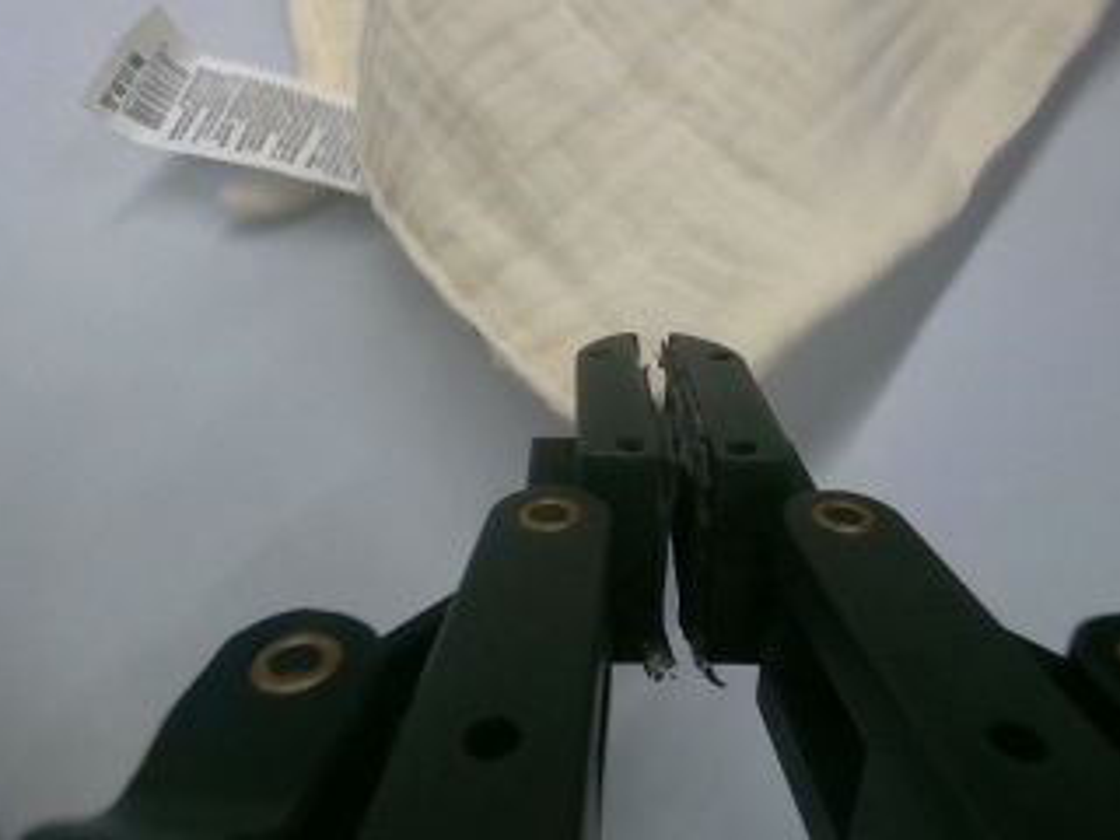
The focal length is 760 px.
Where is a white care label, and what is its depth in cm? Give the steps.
Pixel: (225, 110)
Edge pixels: (110, 55), (357, 178)
Apparent span = √((357 − 110)² + (178 − 55)²) = 276 px
Actual span ≈ 6.5 cm
Depth = focal length × actual span / apparent span = 760 × 6.5 / 276 = 17.9 cm
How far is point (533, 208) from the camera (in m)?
0.161
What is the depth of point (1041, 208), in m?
0.197
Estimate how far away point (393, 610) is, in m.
0.144
